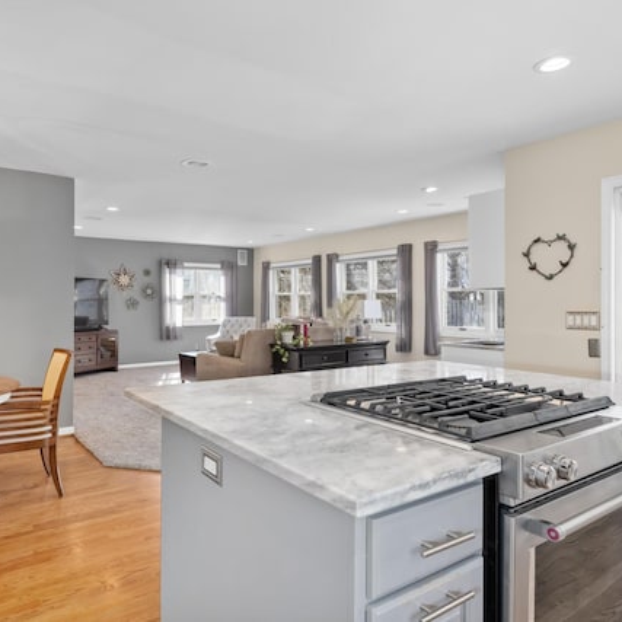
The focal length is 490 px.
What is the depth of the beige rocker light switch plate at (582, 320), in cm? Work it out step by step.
Edges: (565, 320), (600, 321)
Actual span ≈ 23.6 cm
Span in pixels = sqrt((600 - 565)^2 + (321 - 320)^2) = 35 px
Depth = focal length * actual span / span in pixels = 490 * 23.6 / 35 = 330.4 cm
